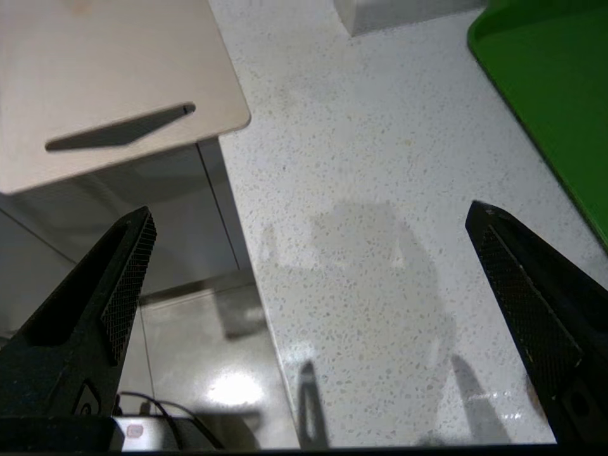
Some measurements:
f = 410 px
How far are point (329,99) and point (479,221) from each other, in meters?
0.327 meters
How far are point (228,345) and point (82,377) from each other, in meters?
1.085 meters
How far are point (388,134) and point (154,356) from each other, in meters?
0.946 meters
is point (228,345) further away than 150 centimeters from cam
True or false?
false
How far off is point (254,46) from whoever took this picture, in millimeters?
That's 448 millimeters.
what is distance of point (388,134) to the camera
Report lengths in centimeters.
Its depth is about 40.3 centimeters.
